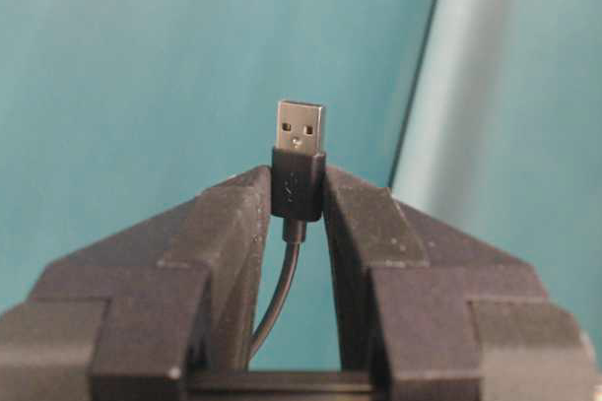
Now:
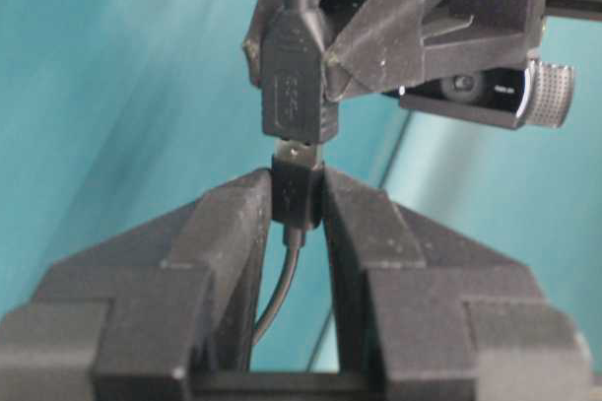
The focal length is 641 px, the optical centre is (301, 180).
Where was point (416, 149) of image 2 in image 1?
[433, 63]
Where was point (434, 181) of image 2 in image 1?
[457, 93]
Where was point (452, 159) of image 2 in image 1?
[471, 67]
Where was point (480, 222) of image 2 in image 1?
[509, 125]
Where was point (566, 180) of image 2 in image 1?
[589, 68]
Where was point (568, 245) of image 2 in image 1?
[601, 132]
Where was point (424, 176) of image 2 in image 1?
[445, 90]
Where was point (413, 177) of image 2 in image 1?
[434, 93]
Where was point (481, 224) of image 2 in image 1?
[510, 127]
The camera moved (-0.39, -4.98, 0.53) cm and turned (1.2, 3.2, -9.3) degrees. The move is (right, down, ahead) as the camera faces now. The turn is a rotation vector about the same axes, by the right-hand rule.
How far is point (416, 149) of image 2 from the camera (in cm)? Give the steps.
In image 1: (433, 63)
Lens distortion: small
Without the rotation = (433, 63) rotated by (-1.2, -3.2, 9.3) degrees = (412, 98)
Shift in y = 98 - 149 = -51 px
Pixels from centre = 98 - 180 = -82 px
Depth = (focal length * move down - pixels from centre * move ahead) / shift = (641 * (-4.98) - (-82) * 0.53) / (-51) = (-3192.18 - (-43.46)) / (-51) = -3148.72 / (-51) = 61.7 cm
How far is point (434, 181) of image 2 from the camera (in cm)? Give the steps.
In image 1: (457, 93)
Lens distortion: small
Without the rotation = (457, 93) rotated by (-1.2, -3.2, 9.3) degrees = (430, 131)
Shift in y = 131 - 181 = -50 px
Pixels from centre = 131 - 180 = -49 px
Depth = (focal length * move down - pixels from centre * move ahead) / shift = (641 * (-4.98) - (-49) * 0.53) / (-50) = (-3192.18 - (-25.97)) / (-50) = -3166.21 / (-50) = 63.3 cm
